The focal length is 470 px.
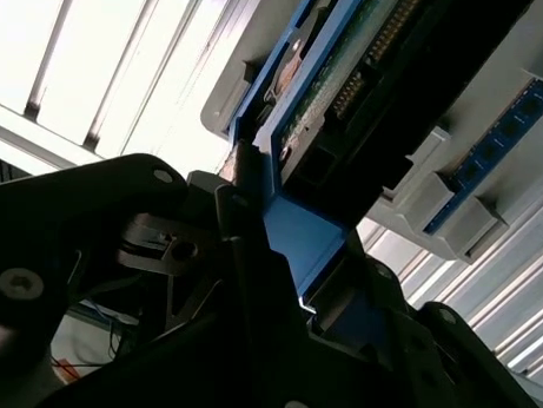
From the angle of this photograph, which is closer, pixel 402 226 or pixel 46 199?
pixel 46 199

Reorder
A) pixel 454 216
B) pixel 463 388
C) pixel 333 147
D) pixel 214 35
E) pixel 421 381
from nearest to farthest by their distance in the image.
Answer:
1. pixel 421 381
2. pixel 463 388
3. pixel 333 147
4. pixel 214 35
5. pixel 454 216

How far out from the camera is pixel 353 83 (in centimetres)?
11.6

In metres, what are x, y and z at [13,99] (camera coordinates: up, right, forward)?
(0.064, -0.158, 0.281)

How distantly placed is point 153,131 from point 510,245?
25.9cm

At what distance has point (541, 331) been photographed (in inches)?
14.84

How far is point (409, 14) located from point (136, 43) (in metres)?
0.199

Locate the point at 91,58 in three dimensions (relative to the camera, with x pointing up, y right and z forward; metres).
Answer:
(0.085, -0.105, 0.271)

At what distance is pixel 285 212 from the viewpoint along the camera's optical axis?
0.124m

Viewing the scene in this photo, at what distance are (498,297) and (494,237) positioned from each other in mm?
86

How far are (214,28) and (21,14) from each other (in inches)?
4.27

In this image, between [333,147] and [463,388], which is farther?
[333,147]

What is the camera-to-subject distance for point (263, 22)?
0.259 metres

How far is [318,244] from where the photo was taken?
0.129 m

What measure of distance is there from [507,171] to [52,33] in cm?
28.7

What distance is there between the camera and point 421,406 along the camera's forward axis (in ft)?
0.240

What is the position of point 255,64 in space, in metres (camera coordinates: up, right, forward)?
(0.079, -0.010, 0.269)

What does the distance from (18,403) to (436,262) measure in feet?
1.051

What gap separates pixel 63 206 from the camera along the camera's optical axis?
85 millimetres

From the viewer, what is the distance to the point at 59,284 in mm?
70

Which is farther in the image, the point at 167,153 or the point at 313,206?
the point at 167,153

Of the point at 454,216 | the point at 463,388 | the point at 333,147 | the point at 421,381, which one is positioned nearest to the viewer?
the point at 421,381

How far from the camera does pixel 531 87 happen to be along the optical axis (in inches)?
10.71
